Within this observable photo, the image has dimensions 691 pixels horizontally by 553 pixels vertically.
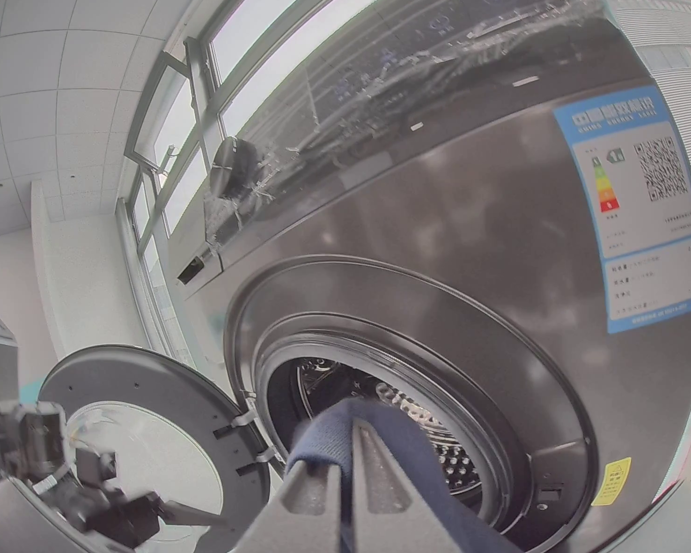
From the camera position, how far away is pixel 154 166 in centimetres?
213.3

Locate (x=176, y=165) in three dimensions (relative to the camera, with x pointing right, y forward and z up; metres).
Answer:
(-1.493, 1.796, 1.010)

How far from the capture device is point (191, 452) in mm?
271

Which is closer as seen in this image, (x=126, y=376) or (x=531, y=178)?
(x=531, y=178)

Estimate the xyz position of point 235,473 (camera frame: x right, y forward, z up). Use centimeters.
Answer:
(-17.3, 29.1, -30.8)

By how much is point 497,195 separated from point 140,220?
13.101ft

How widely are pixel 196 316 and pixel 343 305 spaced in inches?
12.06

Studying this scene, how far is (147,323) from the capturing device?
290.6 cm

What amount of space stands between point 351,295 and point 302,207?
2.88 inches

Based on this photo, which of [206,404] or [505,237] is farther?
[206,404]

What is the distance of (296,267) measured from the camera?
196 mm

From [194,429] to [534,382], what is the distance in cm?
41.1

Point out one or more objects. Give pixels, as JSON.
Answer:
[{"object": "blue cloth", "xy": [331, 433]}]

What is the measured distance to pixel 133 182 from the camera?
100.95 inches

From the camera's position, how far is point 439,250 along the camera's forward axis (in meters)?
0.127

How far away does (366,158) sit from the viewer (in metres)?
0.136

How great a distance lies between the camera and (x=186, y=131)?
1.596m

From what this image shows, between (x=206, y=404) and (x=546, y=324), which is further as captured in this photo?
(x=206, y=404)
